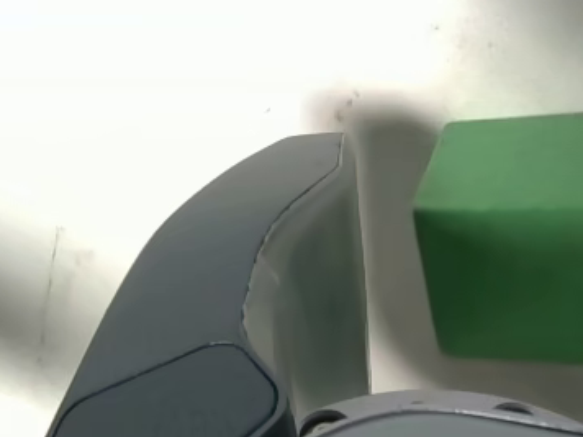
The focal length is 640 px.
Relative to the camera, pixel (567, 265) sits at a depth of 11.7 cm.
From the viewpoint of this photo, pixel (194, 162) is 19.0 cm away.
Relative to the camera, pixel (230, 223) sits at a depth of 9.5 cm.
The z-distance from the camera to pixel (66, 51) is 18.5 cm.
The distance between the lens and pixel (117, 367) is 7.7 cm.
